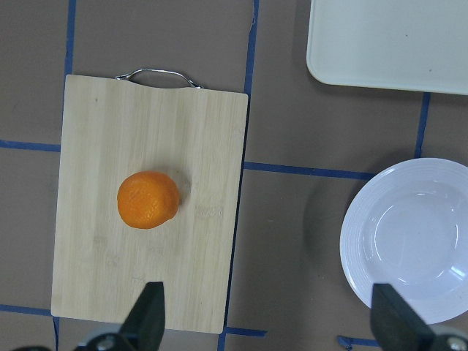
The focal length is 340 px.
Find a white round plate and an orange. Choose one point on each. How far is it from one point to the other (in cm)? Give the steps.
White round plate: pixel (404, 239), depth ≈ 47.3 cm
Orange: pixel (148, 197), depth ≈ 40.7 cm
Gap in the image plane ≈ 34.6 cm
Depth gap = 47.3 - 40.7 = 6.6 cm
Distance = √(gap in the image plane² + depth gap²) = √(34.6² + 6.6²) = 35.2 cm
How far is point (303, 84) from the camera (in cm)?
45.6
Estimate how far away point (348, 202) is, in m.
0.473
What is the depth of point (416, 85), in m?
0.453
